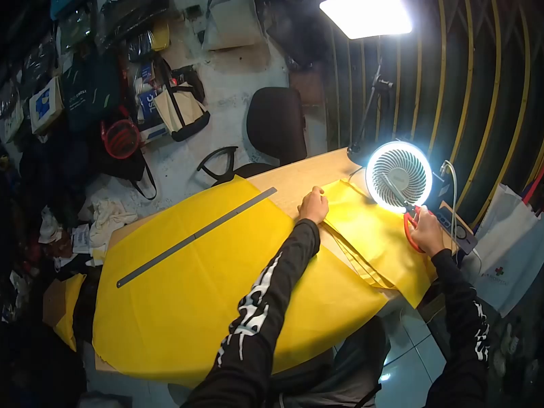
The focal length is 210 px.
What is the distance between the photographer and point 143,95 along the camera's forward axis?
2.777 ft

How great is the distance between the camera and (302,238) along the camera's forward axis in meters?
0.40

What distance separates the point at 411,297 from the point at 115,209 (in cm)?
172.9

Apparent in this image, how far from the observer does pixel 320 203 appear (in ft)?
1.64

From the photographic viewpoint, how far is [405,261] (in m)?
0.39

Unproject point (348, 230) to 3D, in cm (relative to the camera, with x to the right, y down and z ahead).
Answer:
(19.5, 6.6, 50.3)

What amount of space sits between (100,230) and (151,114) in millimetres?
895

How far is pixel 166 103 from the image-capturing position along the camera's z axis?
2.908 ft

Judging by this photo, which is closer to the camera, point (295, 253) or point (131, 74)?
point (295, 253)

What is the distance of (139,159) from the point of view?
3.609 feet

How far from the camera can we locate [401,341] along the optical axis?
76.5 cm

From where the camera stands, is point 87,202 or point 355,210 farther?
point 87,202

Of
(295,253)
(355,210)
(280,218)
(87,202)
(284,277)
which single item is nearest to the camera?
(284,277)

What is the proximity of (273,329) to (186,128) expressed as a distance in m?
1.06

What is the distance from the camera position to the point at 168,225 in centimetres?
65.5

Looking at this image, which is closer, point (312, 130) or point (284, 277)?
point (284, 277)

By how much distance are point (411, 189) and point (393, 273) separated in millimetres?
221

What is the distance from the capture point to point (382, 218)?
0.49m

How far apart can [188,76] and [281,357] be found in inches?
49.36

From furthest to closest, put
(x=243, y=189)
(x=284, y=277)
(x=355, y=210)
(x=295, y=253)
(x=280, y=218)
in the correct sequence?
(x=243, y=189), (x=280, y=218), (x=355, y=210), (x=295, y=253), (x=284, y=277)

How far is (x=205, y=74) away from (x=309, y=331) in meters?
1.27

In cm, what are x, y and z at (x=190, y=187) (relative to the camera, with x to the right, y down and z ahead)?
(-60.0, -12.1, 146.6)

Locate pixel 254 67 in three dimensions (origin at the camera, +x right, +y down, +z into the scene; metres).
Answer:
(-0.108, -0.831, 1.069)
